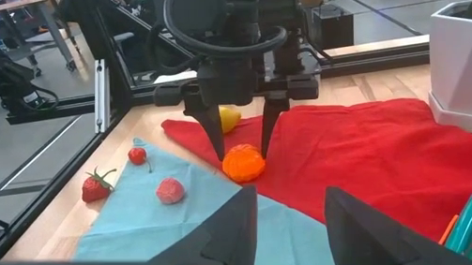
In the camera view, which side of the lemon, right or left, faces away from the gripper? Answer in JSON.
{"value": "left"}
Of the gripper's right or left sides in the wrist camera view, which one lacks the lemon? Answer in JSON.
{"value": "right"}
